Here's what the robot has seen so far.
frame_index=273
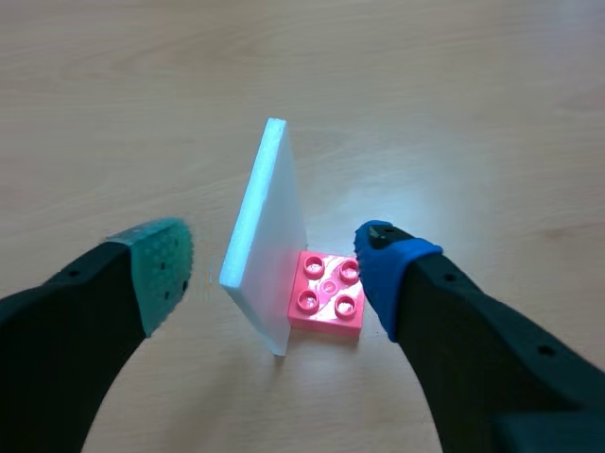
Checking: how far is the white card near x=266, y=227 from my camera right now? 4 in
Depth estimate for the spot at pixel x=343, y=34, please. 11 in
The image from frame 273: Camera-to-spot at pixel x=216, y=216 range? 8 in
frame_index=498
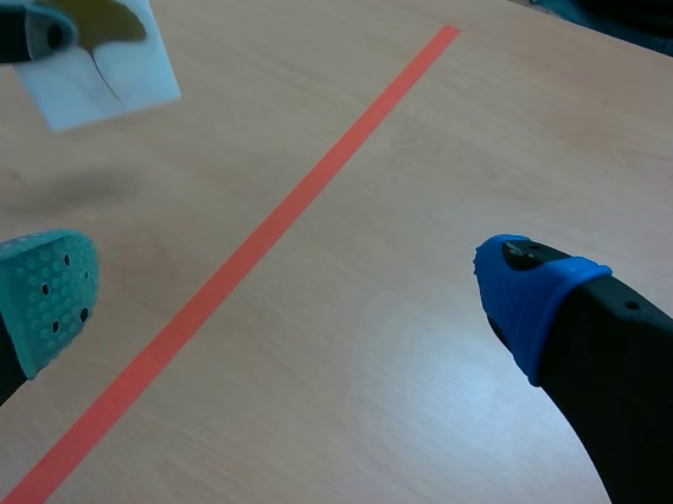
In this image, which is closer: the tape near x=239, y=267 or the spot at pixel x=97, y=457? The spot at pixel x=97, y=457
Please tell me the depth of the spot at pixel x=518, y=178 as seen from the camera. 16 in
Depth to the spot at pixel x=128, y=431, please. 11 in
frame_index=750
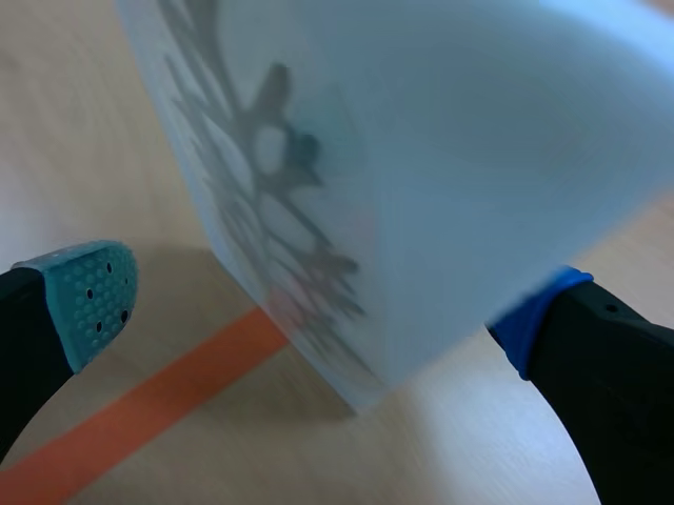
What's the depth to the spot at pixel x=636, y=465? 3 in
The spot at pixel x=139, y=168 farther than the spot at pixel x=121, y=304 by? 4 in
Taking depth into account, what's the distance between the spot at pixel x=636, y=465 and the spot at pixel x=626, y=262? 6 in
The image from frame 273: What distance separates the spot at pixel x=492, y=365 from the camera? 3 in
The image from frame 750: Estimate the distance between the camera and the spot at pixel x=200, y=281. 7 in
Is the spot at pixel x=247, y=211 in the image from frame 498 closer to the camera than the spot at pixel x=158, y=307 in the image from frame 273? No
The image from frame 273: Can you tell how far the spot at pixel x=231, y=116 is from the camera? 10 in
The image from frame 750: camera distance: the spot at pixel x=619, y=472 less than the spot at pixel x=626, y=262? Yes
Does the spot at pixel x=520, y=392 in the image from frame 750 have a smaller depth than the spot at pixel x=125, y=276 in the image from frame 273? No
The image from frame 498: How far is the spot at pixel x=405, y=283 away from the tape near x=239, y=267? 5 in
